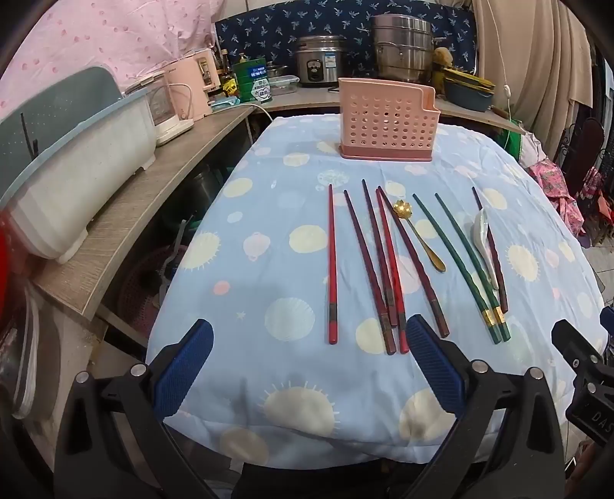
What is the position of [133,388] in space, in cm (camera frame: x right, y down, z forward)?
(-5.8, 4.6, 5.2)

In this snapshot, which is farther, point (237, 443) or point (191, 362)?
point (237, 443)

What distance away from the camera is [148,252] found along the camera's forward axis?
2.008 feet

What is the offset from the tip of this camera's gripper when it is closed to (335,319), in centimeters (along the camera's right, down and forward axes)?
(2.6, 3.0, 8.0)

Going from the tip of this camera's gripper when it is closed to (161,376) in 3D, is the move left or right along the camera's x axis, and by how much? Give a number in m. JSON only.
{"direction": "left", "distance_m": 0.050}

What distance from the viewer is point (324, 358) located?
0.625ft

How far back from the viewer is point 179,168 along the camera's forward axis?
0.38 meters

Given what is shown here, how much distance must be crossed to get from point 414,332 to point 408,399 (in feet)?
0.36

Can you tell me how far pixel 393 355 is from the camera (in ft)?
0.60

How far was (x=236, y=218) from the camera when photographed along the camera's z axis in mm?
326

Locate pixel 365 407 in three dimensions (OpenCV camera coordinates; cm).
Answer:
(4.7, 12.9, 15.7)

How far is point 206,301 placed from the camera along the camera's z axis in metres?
0.24

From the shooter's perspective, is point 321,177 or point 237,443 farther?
point 321,177

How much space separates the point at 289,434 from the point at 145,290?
0.65m

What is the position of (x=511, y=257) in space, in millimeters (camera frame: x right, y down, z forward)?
(277, 11, 233)

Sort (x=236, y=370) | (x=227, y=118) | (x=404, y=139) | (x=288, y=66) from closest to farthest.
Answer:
(x=236, y=370)
(x=404, y=139)
(x=227, y=118)
(x=288, y=66)

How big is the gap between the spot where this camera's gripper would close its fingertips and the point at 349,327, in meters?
0.10

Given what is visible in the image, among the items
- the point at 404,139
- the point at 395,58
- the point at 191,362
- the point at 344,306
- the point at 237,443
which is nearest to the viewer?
the point at 191,362

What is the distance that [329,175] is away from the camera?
0.37m

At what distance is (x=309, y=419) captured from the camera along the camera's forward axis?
155mm

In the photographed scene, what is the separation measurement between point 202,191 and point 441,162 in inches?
25.12

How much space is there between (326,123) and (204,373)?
23.22 inches

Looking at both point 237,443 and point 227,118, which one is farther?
point 227,118

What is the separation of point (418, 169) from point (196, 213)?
604mm

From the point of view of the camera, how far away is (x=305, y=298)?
23.4 cm

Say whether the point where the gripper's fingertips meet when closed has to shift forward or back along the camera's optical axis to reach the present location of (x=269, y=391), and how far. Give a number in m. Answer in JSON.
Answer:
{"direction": "forward", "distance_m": 0.043}

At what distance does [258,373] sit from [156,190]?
337 mm
